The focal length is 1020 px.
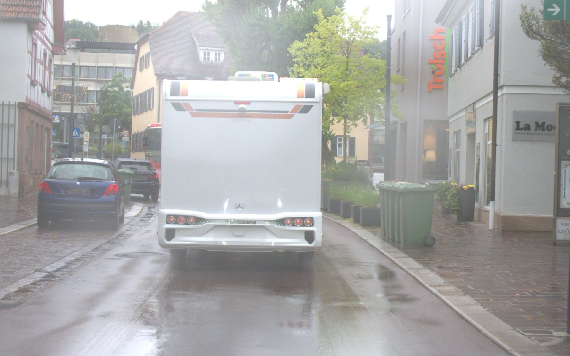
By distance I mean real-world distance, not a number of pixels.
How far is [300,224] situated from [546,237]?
948 centimetres

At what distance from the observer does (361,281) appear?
13045 mm

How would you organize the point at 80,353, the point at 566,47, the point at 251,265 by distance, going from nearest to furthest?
1. the point at 80,353
2. the point at 251,265
3. the point at 566,47

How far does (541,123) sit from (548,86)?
31.3 inches

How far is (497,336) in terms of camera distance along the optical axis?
8.79m

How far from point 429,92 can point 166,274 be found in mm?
26174

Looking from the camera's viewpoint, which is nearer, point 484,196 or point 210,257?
point 210,257

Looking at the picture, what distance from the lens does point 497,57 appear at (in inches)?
944

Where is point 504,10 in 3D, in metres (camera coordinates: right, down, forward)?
(5.04, -3.71, 23.13)

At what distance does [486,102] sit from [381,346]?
60.4 ft

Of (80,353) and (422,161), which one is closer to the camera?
(80,353)

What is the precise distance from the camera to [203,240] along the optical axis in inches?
534

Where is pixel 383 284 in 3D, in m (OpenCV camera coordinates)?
(1.24, 1.36, 12.65)

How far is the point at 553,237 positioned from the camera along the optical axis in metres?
21.4

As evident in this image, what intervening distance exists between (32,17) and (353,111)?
37.5ft

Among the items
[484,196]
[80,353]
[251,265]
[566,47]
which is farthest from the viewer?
[484,196]

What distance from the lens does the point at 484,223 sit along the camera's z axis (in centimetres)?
2431

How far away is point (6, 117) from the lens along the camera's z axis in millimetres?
33311

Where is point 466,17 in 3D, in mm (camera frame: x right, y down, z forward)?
(5621, -4755, 31123)

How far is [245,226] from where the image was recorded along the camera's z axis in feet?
44.5

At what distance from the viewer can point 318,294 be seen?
13556mm

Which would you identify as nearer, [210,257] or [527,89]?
[210,257]

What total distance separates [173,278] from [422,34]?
26666mm
